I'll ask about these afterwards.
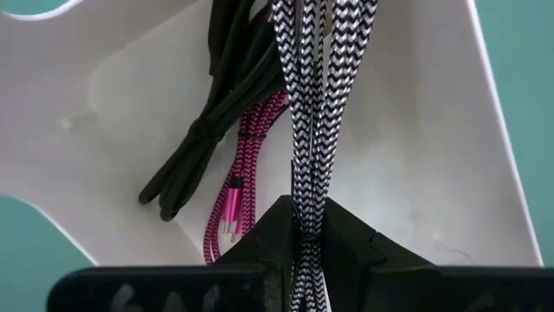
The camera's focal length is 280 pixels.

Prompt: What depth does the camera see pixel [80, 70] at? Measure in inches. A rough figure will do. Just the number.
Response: 5

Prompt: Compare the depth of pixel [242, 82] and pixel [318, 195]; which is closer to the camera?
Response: pixel [318, 195]

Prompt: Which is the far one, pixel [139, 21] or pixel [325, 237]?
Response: pixel [139, 21]

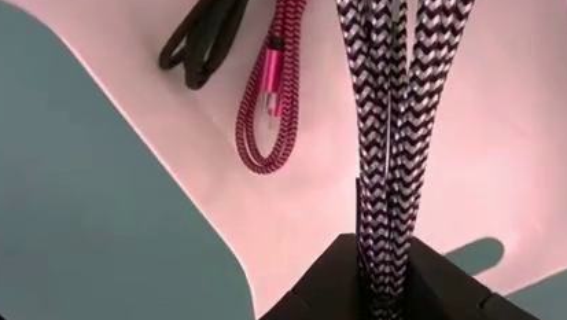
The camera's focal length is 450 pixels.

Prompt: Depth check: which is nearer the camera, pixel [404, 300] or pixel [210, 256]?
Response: pixel [404, 300]

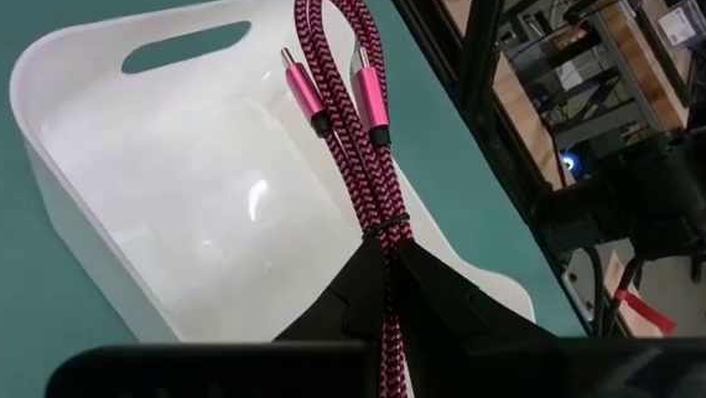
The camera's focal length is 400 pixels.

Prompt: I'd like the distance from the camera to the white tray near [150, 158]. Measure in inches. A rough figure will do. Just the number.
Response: 7

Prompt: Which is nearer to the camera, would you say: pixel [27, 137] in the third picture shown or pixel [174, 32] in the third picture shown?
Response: pixel [27, 137] in the third picture shown

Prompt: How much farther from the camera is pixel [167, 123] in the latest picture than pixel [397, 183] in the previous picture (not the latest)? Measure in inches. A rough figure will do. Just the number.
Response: 4

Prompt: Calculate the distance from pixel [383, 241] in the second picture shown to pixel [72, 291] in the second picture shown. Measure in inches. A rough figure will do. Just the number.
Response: 9

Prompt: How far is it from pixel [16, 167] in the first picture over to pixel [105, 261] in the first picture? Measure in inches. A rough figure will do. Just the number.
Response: 2

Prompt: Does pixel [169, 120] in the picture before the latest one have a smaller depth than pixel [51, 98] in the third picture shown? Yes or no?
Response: No.

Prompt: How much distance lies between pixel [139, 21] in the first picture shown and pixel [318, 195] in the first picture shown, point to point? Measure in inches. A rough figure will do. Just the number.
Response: 4

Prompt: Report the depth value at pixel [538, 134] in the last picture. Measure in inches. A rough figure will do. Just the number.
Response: 18

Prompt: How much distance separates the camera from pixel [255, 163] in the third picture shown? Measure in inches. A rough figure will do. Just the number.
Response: 9

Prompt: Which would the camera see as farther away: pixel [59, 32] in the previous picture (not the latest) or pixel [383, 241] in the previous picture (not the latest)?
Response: pixel [59, 32] in the previous picture (not the latest)

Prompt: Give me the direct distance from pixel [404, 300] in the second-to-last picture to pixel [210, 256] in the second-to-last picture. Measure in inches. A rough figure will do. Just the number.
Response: 8

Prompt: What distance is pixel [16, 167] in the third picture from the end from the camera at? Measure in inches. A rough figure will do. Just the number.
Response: 4

